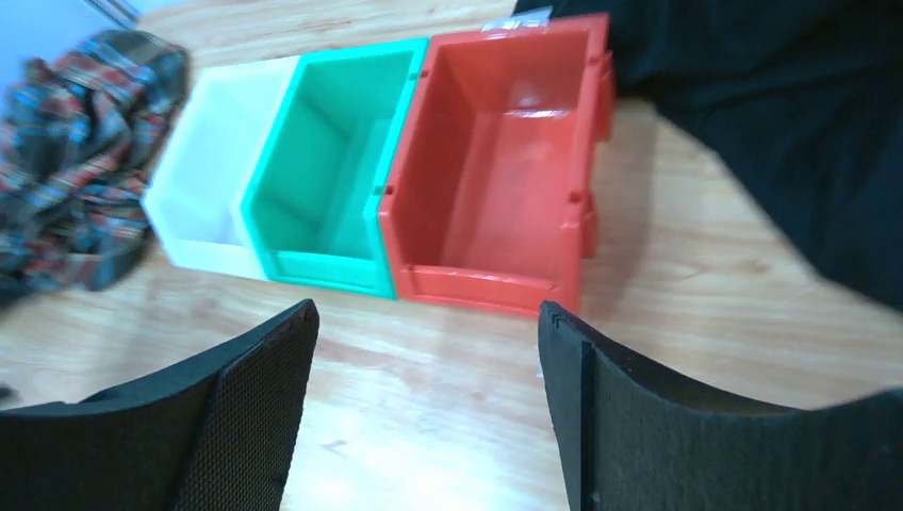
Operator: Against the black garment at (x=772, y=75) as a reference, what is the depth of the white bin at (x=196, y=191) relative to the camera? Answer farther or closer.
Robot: farther
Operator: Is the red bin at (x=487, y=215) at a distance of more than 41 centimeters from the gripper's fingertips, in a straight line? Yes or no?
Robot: no
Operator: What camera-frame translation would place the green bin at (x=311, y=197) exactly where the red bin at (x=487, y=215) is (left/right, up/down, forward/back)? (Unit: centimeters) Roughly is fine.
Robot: 14 centimeters to the right, 2 centimeters down, 4 centimeters back
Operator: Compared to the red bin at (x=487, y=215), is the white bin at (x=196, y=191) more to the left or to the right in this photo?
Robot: left
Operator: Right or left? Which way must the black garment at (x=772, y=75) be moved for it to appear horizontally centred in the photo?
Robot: left
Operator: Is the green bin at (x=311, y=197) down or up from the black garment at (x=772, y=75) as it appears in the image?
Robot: down
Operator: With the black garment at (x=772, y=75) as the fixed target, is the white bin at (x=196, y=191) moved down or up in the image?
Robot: up
